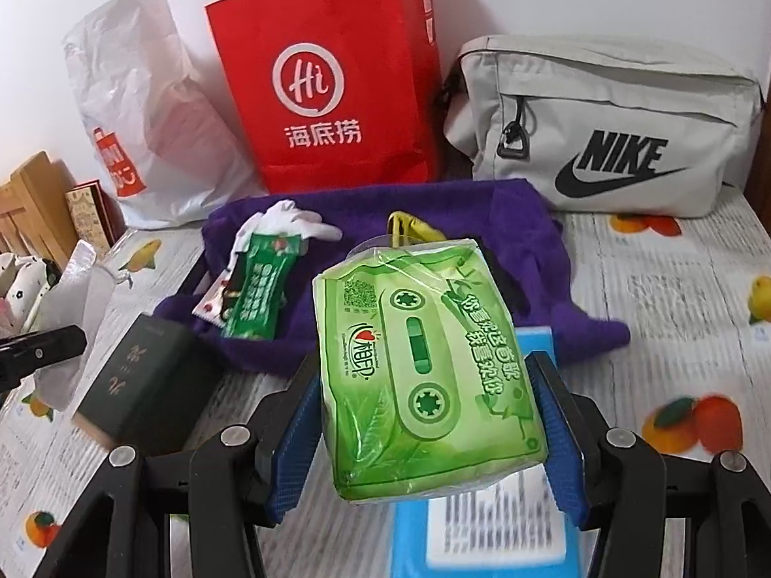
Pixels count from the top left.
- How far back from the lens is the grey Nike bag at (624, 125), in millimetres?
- 340 millimetres.
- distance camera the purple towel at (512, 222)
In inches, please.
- 14.1 inches.
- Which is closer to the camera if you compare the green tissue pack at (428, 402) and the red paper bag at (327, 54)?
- The green tissue pack.
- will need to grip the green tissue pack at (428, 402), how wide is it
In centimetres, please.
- 5.2 centimetres.
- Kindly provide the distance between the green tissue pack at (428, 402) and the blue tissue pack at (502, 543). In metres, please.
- 0.113 metres.
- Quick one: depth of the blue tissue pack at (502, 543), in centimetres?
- 14.6 centimetres.
